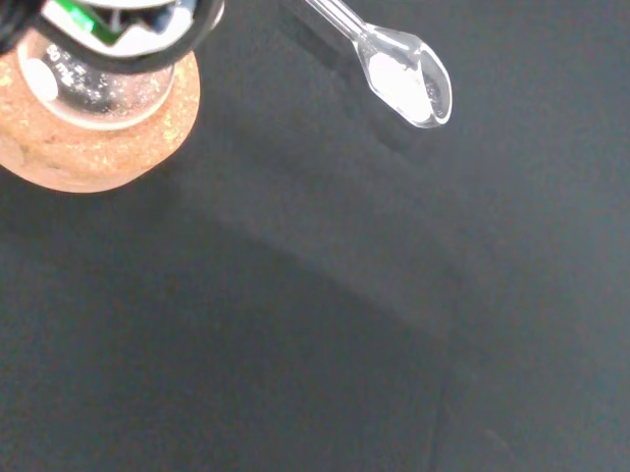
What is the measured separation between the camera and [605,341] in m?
0.437

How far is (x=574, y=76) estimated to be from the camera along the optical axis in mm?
473

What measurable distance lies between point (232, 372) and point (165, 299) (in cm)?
4.2

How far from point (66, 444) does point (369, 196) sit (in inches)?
7.08

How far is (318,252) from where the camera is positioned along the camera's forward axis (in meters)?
0.293

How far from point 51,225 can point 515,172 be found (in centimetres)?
29.0

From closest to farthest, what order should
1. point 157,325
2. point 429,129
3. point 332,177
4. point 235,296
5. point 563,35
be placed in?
point 157,325
point 235,296
point 332,177
point 429,129
point 563,35

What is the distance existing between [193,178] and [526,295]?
232mm

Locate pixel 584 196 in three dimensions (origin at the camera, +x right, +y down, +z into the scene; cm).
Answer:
(19.5, -2.9, 45.3)

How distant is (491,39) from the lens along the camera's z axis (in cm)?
41.3

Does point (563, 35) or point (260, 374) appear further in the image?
point (563, 35)

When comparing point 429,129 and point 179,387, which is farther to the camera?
point 429,129

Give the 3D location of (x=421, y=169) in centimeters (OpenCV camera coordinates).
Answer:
(5.9, -3.7, 34.8)

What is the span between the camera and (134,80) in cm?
20.2

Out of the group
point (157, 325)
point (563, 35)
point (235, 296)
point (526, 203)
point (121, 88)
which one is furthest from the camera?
point (563, 35)

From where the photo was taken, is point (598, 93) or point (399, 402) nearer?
point (399, 402)

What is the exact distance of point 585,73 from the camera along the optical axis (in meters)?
0.485

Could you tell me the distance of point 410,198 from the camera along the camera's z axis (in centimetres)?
33.9

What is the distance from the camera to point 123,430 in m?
0.224

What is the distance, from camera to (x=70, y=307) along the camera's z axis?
0.721 feet

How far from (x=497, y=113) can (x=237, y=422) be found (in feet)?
0.860

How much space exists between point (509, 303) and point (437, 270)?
0.210 feet

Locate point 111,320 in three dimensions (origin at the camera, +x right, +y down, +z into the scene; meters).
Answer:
(-0.074, 0.031, 0.228)
